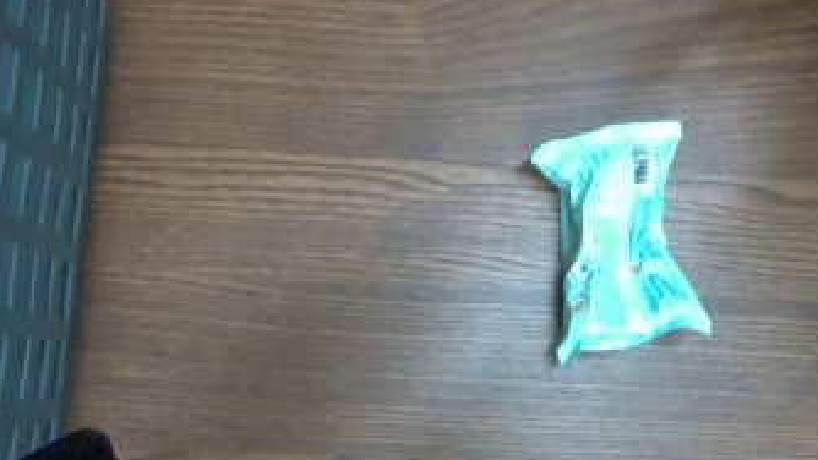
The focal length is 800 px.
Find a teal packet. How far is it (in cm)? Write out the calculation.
Location: (633, 302)
Endpoints: (602, 127), (634, 345)
Span in the image = √((634 - 602)² + (345 - 127)²) = 220 px
Physical span ≈ 12.1 cm
Depth = focal length × physical span / span in the image = 800 × 12.1 / 220 = 44.0 cm
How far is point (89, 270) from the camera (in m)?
0.421
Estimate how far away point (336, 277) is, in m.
0.434
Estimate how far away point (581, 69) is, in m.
0.473
